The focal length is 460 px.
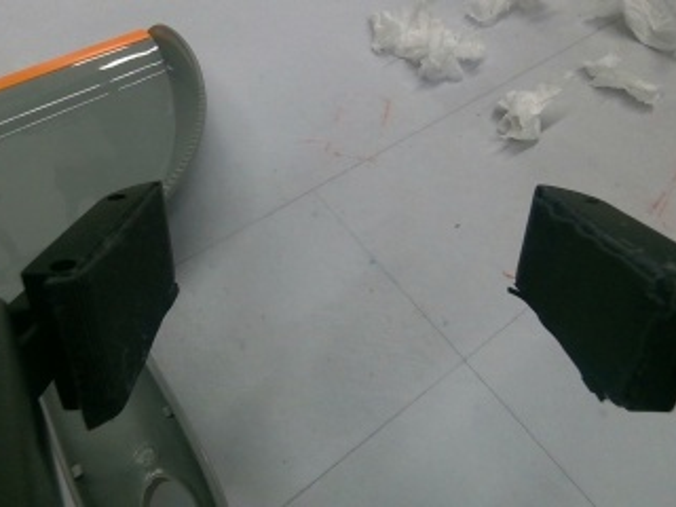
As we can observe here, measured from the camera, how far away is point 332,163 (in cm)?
20.8

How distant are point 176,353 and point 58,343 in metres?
0.094

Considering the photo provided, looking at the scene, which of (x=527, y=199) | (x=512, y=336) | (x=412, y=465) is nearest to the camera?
(x=412, y=465)

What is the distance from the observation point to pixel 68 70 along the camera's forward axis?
0.731 ft

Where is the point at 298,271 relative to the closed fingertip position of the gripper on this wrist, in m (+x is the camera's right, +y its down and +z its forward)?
(-0.016, 0.012, 0.072)

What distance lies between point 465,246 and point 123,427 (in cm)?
13.9

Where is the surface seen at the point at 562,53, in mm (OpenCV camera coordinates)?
(124, -110, 257)

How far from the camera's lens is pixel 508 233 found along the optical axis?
194 millimetres

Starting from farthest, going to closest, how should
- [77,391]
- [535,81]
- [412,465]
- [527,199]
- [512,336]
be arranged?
[535,81]
[527,199]
[512,336]
[412,465]
[77,391]

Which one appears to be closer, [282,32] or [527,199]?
[527,199]

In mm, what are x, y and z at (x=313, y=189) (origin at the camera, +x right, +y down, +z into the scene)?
(-11, -28, 200)

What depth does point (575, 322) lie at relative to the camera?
8.9cm

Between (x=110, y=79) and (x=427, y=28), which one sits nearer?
(x=110, y=79)

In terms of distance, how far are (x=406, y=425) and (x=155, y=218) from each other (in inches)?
4.20

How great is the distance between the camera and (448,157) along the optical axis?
21.4 cm

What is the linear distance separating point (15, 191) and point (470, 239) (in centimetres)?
19.3

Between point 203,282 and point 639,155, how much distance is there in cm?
20.7

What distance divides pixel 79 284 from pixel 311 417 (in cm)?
10.3

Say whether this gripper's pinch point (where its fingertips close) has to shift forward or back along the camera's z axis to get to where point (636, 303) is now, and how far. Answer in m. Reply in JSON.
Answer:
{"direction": "back", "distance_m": 0.033}

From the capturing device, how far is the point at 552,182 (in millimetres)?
210

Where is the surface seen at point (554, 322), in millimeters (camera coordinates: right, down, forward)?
(44, 14, 95)

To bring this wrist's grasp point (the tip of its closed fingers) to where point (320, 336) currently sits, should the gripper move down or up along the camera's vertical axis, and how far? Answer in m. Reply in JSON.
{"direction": "down", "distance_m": 0.035}

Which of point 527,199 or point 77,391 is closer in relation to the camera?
point 77,391

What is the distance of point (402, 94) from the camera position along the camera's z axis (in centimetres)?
23.4

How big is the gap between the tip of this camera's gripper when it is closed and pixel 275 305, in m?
0.072

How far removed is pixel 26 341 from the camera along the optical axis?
67 millimetres

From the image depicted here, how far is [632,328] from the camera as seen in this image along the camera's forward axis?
76 millimetres
